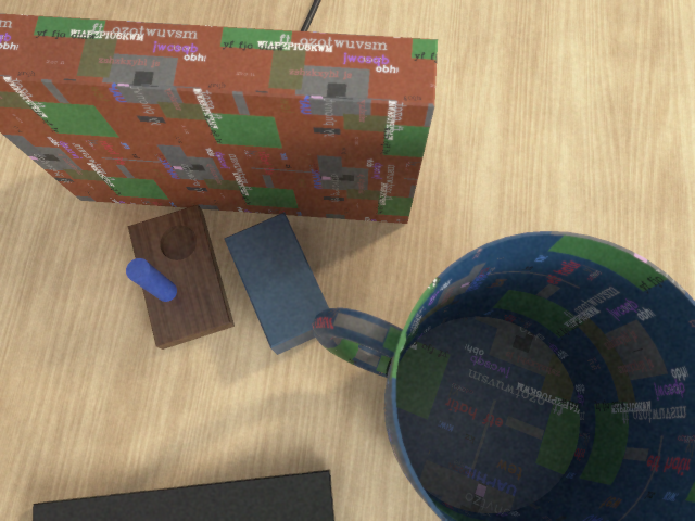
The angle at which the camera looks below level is 74 deg.
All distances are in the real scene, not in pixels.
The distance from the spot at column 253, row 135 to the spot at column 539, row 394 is 6.8 inches.
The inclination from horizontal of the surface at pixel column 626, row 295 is 90 deg.
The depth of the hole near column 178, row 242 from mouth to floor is 0.2 inches.
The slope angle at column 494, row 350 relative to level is 0 deg.
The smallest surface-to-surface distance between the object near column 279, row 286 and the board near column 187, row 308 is 0.4 inches.
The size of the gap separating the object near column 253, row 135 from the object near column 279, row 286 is 0.3 inches.
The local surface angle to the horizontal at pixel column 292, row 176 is 90 deg.
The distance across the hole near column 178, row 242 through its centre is 0.7 inches.
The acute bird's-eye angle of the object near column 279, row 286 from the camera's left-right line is 65 deg.
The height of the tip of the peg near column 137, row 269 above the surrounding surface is 1.5 inches.
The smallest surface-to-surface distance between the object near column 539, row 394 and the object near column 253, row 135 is 2.0 inches.
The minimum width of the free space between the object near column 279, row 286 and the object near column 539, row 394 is 0.5 inches.
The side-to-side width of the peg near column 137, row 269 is 0.4 inches.
